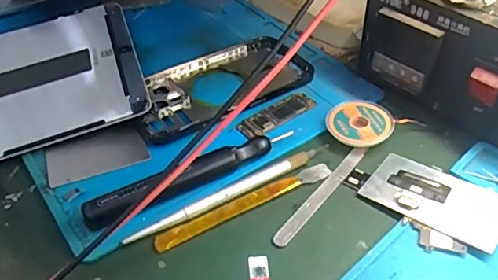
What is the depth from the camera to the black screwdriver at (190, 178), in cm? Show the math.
Edge pixels: (84, 221), (292, 131)
True size parallel to the image plane ~ 14.1 cm
Apparent size = sqrt((292 - 84)**2 + (221 - 131)**2) = 227 px
Focal length ~ 470 px
Distance = focal length * true size / apparent size = 470 * 14.1 / 227 = 29.2 cm
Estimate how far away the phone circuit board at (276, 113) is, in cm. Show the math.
Edge pixels: (242, 133), (309, 97)
True size parallel to the image plane ~ 5.6 cm
Apparent size = sqrt((309 - 242)**2 + (133 - 97)**2) = 76 px
Distance = focal length * true size / apparent size = 470 * 5.6 / 76 = 34.6 cm
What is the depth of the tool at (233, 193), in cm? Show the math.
Edge pixels: (122, 244), (328, 144)
True size parallel to the image plane ~ 14.4 cm
Apparent size = sqrt((328 - 122)**2 + (244 - 144)**2) = 229 px
Distance = focal length * true size / apparent size = 470 * 14.4 / 229 = 29.6 cm
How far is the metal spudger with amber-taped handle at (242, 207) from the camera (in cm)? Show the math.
Edge pixels: (154, 246), (327, 167)
True size parallel to the image plane ~ 11.8 cm
Apparent size = sqrt((327 - 154)**2 + (246 - 167)**2) = 190 px
Distance = focal length * true size / apparent size = 470 * 11.8 / 190 = 29.2 cm
